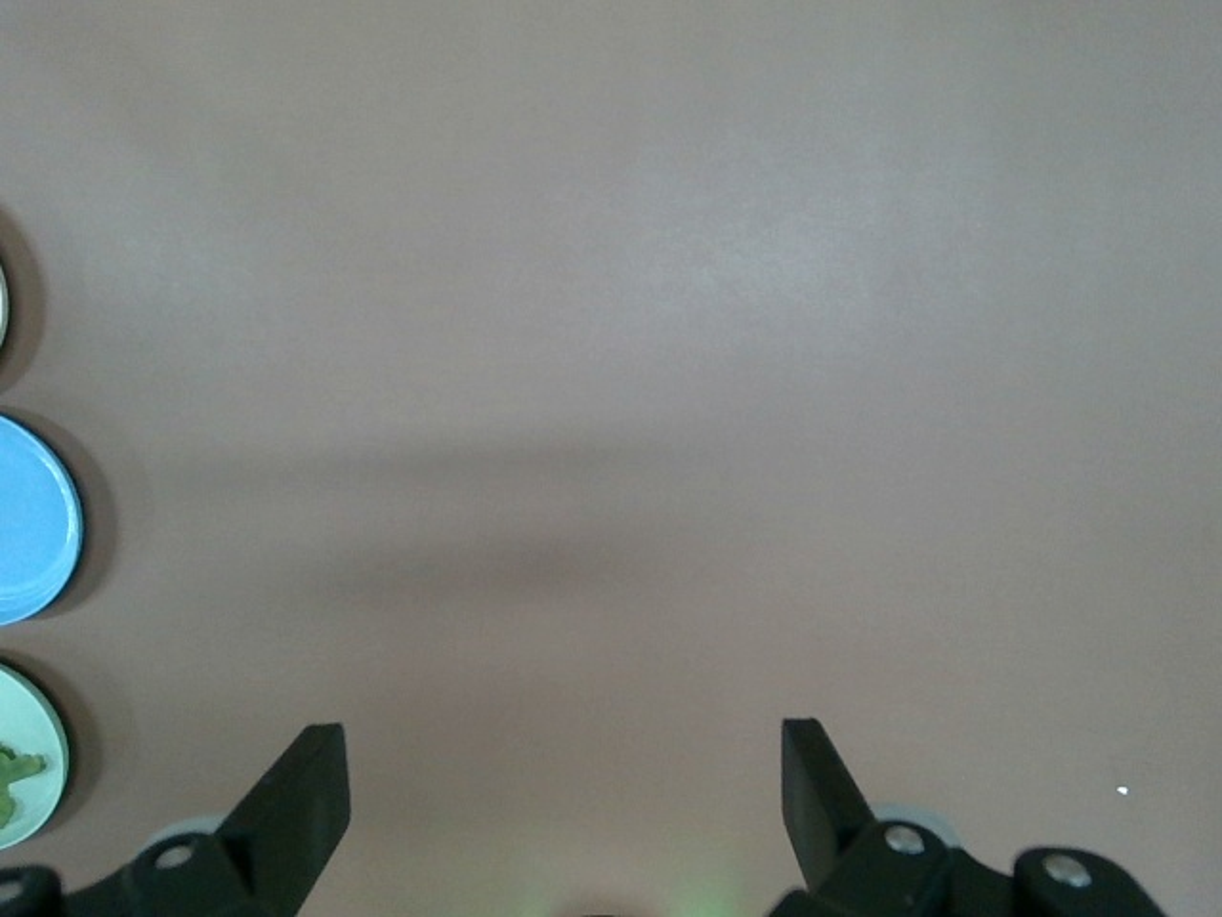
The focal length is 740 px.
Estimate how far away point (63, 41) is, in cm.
59.0
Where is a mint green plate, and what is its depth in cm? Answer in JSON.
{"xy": [31, 730], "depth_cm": 68.3}
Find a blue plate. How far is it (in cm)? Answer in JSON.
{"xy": [41, 505], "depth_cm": 64.7}
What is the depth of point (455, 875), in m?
0.70
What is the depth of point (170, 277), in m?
0.62
